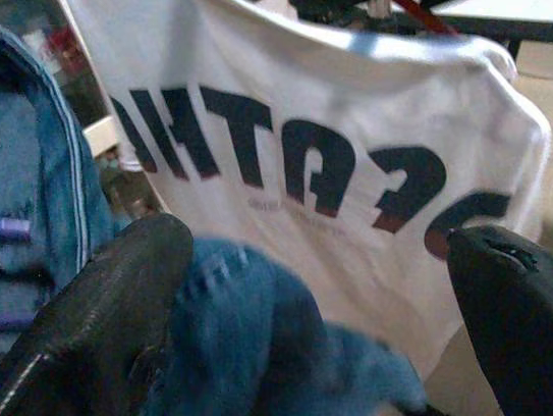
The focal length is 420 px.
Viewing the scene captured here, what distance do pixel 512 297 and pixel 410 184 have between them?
0.677 ft

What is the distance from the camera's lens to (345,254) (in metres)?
0.350

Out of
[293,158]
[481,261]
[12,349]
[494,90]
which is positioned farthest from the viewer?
[293,158]

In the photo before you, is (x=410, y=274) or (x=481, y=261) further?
(x=410, y=274)

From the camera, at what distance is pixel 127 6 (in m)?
0.310

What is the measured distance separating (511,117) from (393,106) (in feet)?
0.204

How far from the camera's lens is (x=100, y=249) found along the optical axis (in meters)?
0.080

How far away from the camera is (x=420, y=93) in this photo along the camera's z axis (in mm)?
227

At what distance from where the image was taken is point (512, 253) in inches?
2.96

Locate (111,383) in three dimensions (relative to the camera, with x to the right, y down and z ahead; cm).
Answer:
(-2.5, 2.7, 6.3)

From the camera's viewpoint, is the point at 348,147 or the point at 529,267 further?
the point at 348,147

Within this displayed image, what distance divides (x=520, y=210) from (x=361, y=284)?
15.8 centimetres

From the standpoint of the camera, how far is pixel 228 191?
0.393m

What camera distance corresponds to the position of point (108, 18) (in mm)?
324

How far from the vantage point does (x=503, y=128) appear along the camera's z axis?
0.214m

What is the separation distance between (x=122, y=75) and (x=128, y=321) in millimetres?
332

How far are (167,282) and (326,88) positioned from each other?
0.201 m

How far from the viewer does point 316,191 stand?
0.320 meters

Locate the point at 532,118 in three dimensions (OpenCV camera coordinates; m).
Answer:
(0.126, -0.044, 0.202)

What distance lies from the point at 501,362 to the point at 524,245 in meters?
0.022

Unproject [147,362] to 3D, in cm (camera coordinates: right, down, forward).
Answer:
(-2.2, 2.7, 7.3)

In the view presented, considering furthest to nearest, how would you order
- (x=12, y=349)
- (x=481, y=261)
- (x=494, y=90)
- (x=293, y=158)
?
(x=293, y=158)
(x=494, y=90)
(x=481, y=261)
(x=12, y=349)

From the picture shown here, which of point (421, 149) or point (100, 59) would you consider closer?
point (421, 149)
